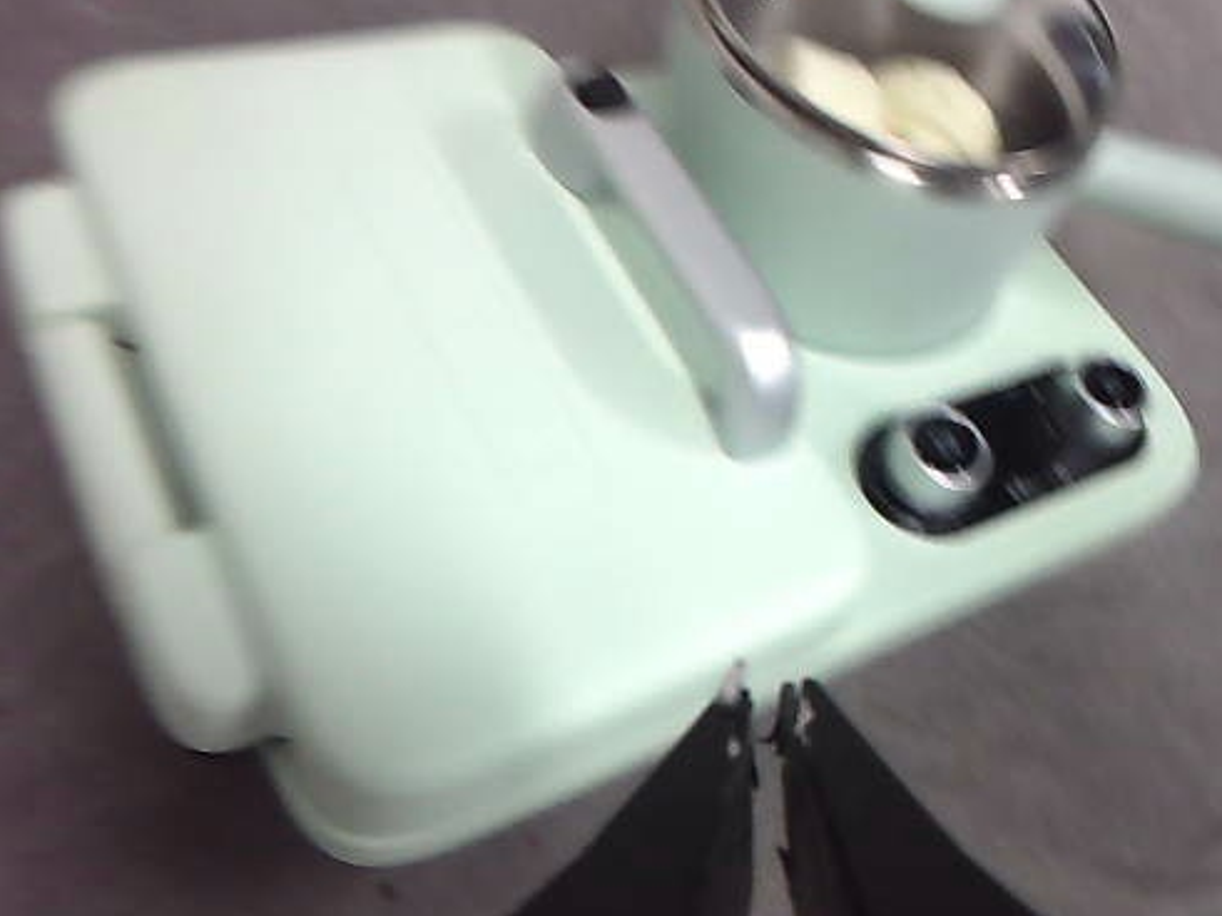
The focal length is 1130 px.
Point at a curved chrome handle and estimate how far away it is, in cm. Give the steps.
Pixel: (593, 138)
Edge pixels: (561, 77), (787, 435)
Apparent size = √((787 − 561)² + (435 − 77)²) = 423 px
True size ≈ 13.4 cm
Distance = focal length × true size / apparent size = 1130 × 13.4 / 423 = 35.8 cm
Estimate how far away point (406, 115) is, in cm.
37.0
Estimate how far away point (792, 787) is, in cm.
11.0
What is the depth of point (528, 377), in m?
0.33
